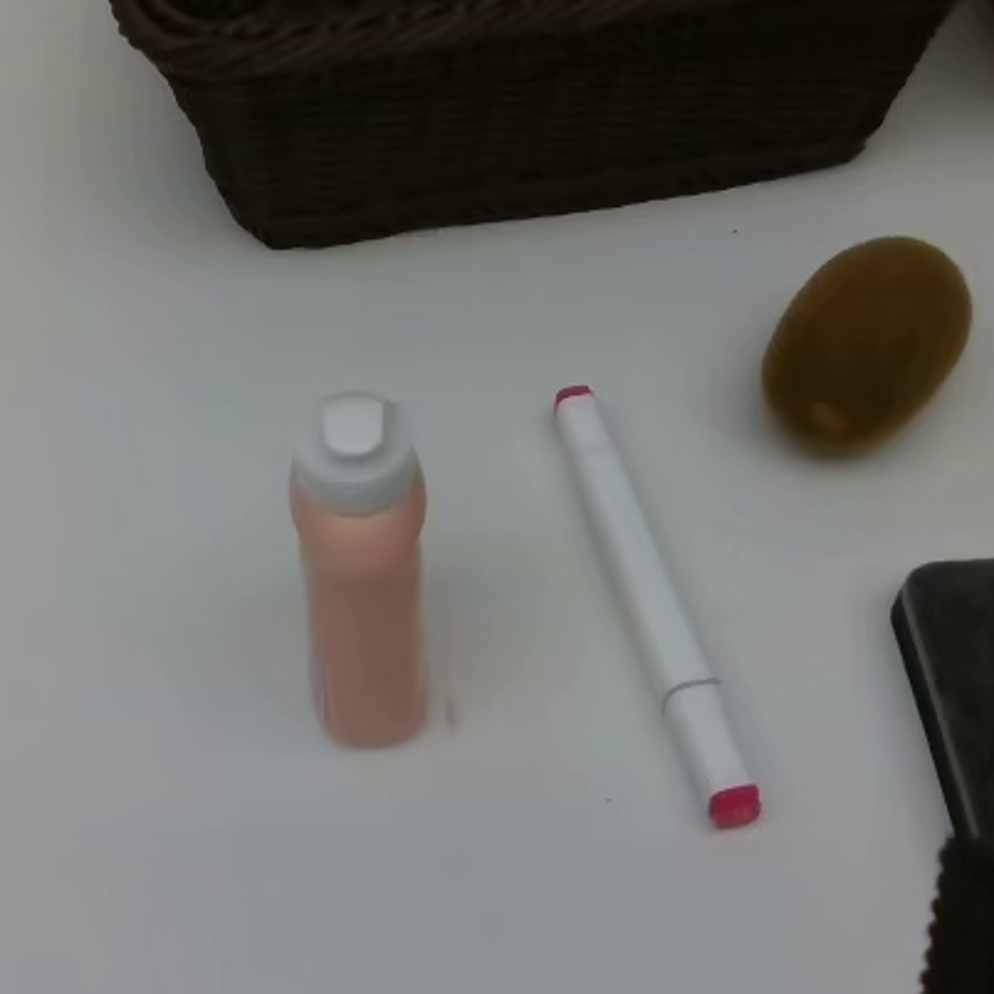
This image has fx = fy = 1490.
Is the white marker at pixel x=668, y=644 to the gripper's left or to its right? right
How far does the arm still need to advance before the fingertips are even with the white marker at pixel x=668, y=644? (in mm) approx. 284 mm
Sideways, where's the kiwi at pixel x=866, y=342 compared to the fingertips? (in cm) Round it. 14 cm to the right
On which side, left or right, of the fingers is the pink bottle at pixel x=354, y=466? left
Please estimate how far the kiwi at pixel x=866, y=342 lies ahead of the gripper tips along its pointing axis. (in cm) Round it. approx. 35 cm
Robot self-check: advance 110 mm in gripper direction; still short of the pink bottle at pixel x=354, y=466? yes
